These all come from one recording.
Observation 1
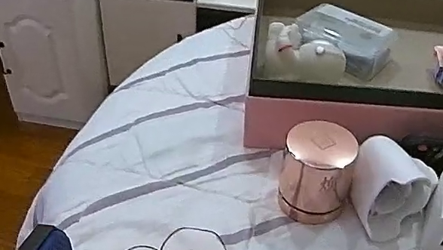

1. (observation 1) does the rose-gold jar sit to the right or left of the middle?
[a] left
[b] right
[b] right
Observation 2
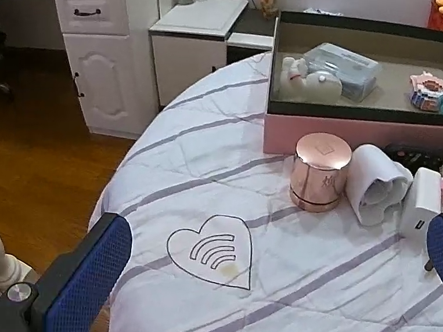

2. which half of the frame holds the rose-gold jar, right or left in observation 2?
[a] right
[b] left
[a] right
